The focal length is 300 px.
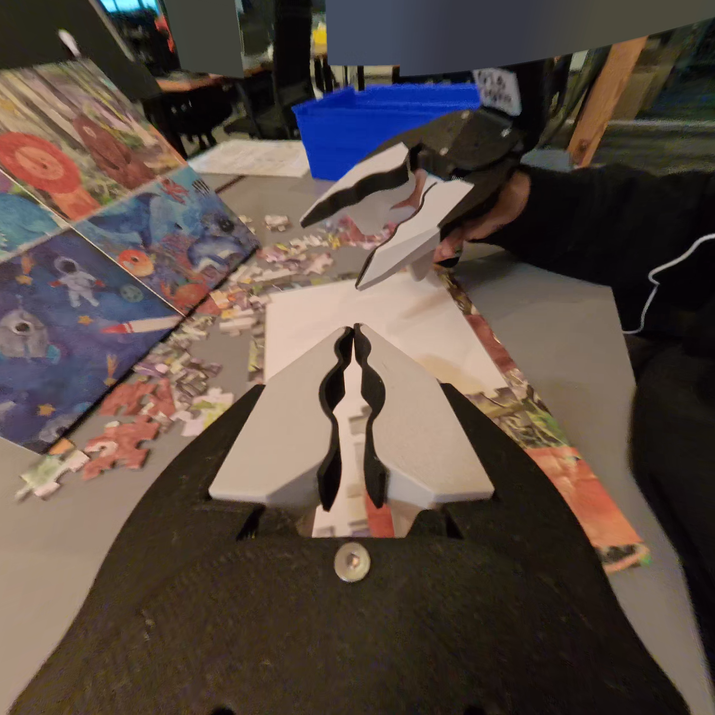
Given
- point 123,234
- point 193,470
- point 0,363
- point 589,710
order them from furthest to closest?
point 123,234, point 0,363, point 193,470, point 589,710

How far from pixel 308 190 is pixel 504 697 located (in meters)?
0.598

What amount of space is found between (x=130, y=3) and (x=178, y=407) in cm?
576.6

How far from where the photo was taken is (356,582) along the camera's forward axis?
0.049 m

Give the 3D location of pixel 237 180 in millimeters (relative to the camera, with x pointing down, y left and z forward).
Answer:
(-337, 229, 571)

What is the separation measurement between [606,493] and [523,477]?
0.546 ft

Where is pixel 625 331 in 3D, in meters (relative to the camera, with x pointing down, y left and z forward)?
(-0.027, -0.279, 0.312)

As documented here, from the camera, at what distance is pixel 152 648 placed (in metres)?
0.041

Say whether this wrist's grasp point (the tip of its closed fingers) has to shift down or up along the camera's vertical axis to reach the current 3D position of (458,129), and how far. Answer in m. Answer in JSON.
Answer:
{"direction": "up", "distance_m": 0.157}

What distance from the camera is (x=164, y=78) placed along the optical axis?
69.87 inches

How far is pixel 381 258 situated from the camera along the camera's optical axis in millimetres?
199

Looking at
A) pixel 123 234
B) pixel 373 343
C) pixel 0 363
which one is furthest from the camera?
pixel 123 234

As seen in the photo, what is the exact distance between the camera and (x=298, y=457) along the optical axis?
0.072 metres

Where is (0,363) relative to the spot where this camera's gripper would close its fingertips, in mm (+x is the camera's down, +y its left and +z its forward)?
(18, 247, 55)

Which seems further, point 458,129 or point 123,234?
point 123,234

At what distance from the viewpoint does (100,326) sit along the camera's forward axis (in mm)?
253

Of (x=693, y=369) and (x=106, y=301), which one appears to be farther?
(x=106, y=301)

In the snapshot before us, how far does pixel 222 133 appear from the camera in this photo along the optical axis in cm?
295.7

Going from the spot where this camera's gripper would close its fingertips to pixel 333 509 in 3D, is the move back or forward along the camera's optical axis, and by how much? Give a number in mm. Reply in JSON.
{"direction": "forward", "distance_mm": 30}

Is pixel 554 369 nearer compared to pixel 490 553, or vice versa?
pixel 490 553

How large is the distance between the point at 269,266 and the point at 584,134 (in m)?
2.834

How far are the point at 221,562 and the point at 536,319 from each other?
306 millimetres

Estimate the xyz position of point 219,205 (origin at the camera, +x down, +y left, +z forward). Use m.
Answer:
(-0.185, 0.168, 0.365)

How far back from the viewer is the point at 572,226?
0.283 m

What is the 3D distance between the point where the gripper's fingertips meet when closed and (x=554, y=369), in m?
0.184

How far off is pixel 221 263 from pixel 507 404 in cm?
33.0

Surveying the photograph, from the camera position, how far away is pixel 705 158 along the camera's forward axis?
2.411m
